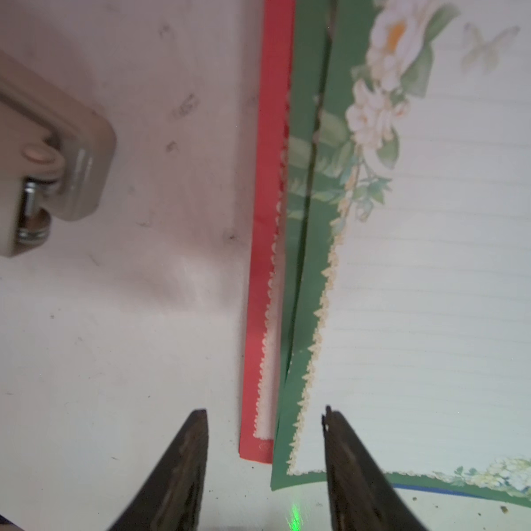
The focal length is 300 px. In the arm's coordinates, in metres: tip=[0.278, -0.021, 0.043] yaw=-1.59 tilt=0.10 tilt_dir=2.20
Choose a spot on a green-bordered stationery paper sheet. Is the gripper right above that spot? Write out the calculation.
Green-bordered stationery paper sheet: pixel (490, 316)
Where the gripper would land: (270, 348)
Error right in the image ≈ 0.079 m
Error up in the image ≈ 0.022 m
Image right, in the arm's axes = (cos(yaw), sin(yaw)) = (cos(-1.59), sin(-1.59)) = (-0.019, -1.000)
Image up, in the arm's axes = (-sin(yaw), cos(yaw)) = (1.000, -0.019)
Move = error right · image right + error up · image up = 0.079 · (-0.019, -1.000) + 0.022 · (1.000, -0.019) = (0.020, -0.079) m
Goal = tip + move = (0.278, -0.021) + (0.020, -0.079) = (0.298, -0.100) m
Distance to move = √(0.020² + (-0.079)²) = 0.081 m
Lined up (within 0.02 m)? 0.081 ≥ 0.02, so no
